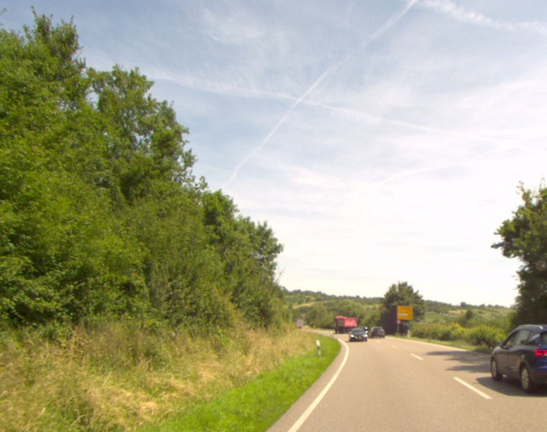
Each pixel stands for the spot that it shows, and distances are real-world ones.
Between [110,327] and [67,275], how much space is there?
7.01 feet

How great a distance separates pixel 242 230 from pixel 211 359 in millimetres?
34622

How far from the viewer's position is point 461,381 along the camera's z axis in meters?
11.6

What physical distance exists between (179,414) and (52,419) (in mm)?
2831

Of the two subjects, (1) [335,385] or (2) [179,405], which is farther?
(1) [335,385]

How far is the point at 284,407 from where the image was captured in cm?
917

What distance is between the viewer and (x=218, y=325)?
18.8m

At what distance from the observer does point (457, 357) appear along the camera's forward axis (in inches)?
812

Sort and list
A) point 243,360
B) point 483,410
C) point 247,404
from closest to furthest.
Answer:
1. point 483,410
2. point 247,404
3. point 243,360

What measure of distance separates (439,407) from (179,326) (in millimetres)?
10559

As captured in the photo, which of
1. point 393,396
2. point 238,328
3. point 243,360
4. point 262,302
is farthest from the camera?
point 262,302

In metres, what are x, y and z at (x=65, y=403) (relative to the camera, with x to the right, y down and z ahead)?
(-2.82, 2.63, 6.74)

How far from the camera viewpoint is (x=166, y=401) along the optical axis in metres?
9.28

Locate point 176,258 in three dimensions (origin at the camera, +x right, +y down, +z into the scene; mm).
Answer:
(-2960, 1466, 16064)

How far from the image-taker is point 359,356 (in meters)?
24.6

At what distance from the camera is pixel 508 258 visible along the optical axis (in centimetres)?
2314

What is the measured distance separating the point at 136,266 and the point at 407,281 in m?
61.0

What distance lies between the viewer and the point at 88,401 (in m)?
7.03

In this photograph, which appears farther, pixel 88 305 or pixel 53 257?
pixel 88 305

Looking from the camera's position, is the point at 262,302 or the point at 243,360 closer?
the point at 243,360

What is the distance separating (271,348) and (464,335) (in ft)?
71.7

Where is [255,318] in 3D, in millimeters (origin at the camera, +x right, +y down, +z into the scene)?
(-980, 6171, 28096)

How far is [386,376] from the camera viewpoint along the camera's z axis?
14.0 m
